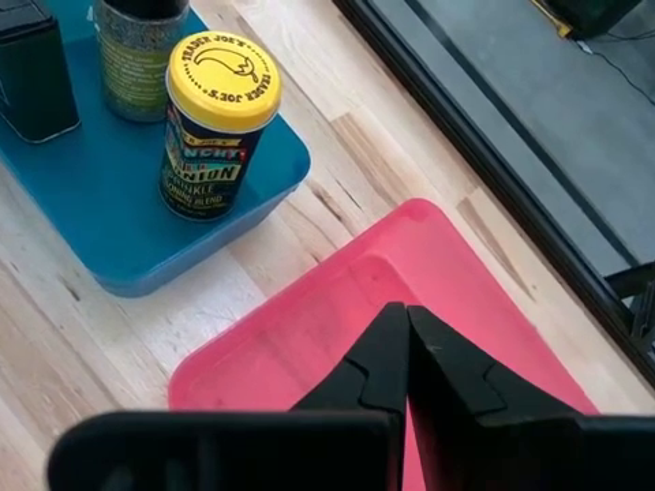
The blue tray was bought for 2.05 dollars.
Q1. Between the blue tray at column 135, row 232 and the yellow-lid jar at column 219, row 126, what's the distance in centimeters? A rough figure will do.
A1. 11 cm.

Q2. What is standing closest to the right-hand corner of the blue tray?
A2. A Trader Joe's seasoning jar

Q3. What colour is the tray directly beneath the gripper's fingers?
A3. Pink

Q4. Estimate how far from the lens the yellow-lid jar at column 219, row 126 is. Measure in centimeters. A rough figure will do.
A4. 20 cm.

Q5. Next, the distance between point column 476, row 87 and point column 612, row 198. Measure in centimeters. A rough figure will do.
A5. 79 cm.

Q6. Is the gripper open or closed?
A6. Closed

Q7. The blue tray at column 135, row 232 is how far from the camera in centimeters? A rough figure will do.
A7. 27 cm.

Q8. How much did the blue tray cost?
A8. 2.05 dollars

